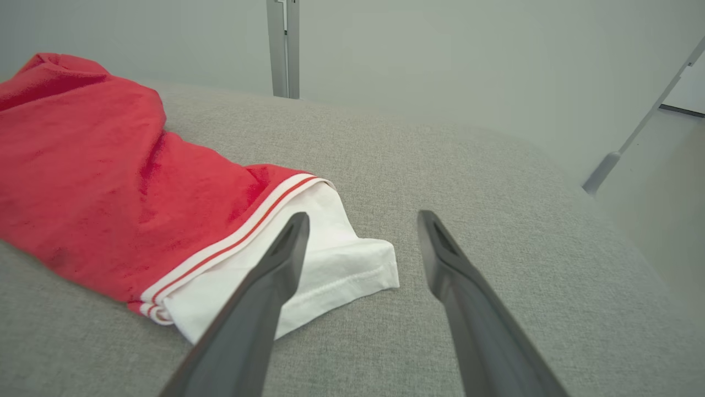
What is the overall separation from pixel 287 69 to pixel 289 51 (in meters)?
0.046

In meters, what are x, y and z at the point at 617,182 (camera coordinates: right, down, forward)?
(0.885, -0.051, 0.870)

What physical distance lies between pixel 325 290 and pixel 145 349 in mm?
107

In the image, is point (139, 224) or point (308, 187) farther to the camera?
point (308, 187)

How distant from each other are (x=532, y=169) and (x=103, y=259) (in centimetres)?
44.1

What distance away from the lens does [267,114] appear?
14.42 inches

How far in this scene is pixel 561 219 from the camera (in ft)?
0.920

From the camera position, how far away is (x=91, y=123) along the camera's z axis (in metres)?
0.217

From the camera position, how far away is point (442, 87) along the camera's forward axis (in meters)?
0.716

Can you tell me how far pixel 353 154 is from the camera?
31.0cm

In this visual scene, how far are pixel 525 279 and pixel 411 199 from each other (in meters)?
0.114

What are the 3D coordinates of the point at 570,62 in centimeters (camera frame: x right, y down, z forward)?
(53.9, -33.4, 64.6)

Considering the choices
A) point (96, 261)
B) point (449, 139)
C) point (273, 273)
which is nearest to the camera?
point (273, 273)

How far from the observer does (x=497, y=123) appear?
76.1 cm

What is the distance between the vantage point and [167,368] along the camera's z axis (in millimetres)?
146

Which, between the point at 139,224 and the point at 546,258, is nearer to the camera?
the point at 139,224

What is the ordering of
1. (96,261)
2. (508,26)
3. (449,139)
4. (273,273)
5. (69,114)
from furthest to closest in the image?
(508,26), (449,139), (69,114), (96,261), (273,273)

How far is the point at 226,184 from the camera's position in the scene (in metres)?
0.205

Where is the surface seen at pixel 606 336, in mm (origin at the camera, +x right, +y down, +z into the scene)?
(186, 101, 189)

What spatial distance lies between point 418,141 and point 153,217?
11.94 inches

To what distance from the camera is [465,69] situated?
2.242 ft

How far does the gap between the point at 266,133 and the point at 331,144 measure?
7.8 centimetres

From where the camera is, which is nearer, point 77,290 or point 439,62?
point 77,290
